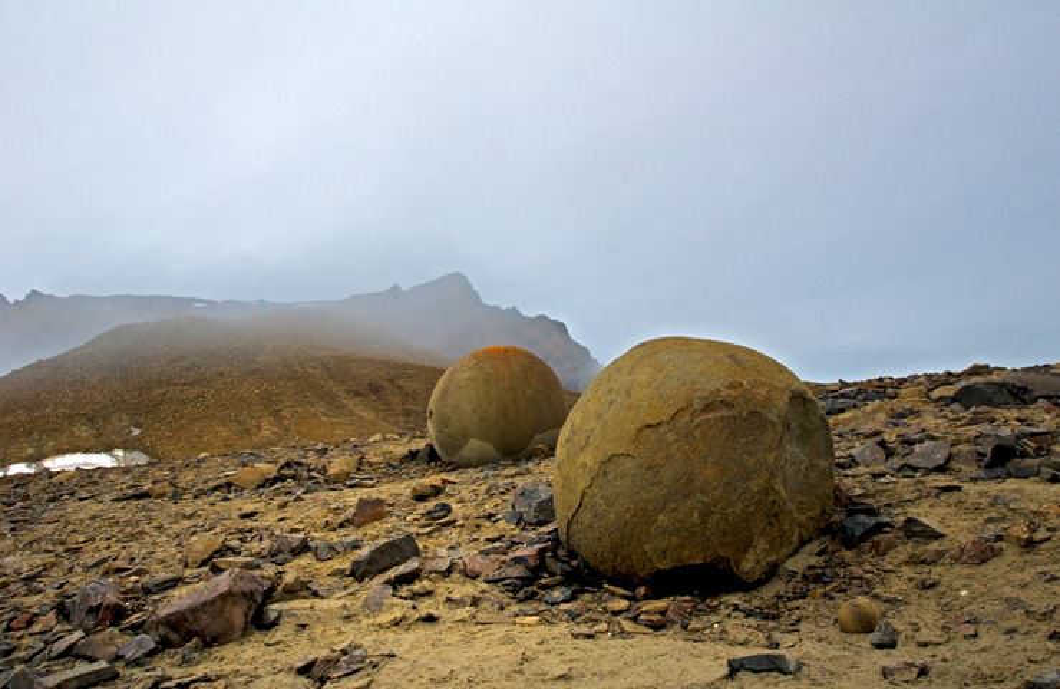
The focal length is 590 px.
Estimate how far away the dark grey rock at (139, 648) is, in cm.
369.3
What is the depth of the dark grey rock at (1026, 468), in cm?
462.9
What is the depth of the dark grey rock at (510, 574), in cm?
444.9
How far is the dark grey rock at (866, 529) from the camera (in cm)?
419.9
